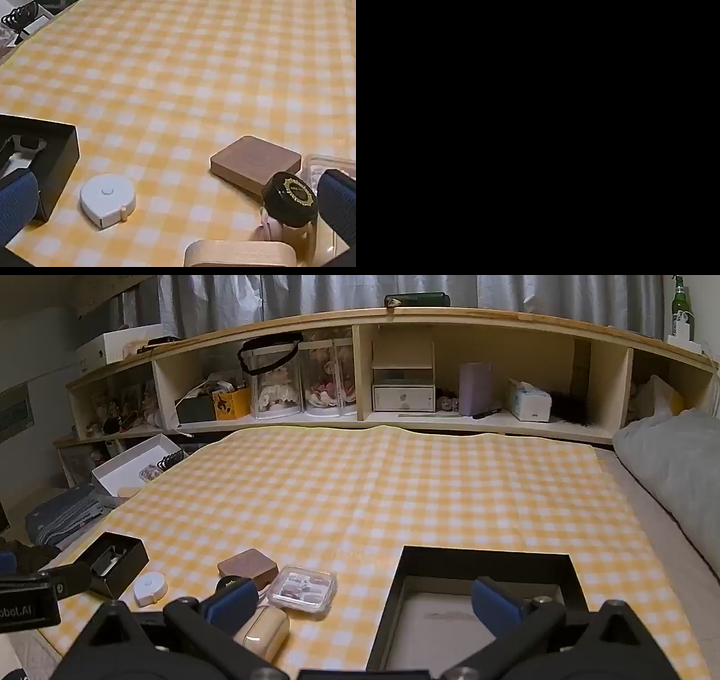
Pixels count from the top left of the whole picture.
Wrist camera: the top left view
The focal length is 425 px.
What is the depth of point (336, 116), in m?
0.498
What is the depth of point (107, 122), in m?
0.490
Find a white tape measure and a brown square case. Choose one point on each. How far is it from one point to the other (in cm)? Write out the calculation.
White tape measure: at (108, 199), depth ~ 36.7 cm
Brown square case: at (255, 162), depth ~ 40.8 cm
Offset across the image ~ 14.2 cm
Depth offset = 40.8 - 36.7 = 4.1 cm
Total distance = sqrt(offset across the image**2 + depth offset**2) = sqrt(14.2**2 + 4.1**2) = 14.8 cm
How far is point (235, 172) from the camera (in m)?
0.398
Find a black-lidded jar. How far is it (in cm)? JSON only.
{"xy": [290, 199], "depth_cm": 31.3}
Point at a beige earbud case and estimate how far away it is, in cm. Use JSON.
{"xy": [239, 265], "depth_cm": 28.2}
